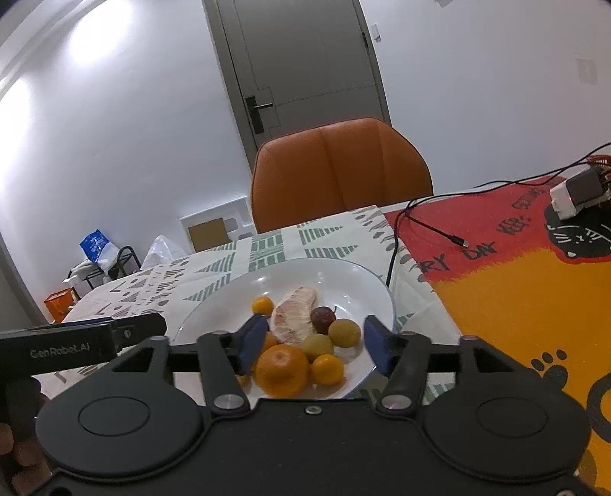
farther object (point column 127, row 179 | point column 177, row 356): point column 127, row 179
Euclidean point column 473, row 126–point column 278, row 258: 86 cm
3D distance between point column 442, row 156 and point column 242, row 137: 109 cm
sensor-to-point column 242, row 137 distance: 153 cm
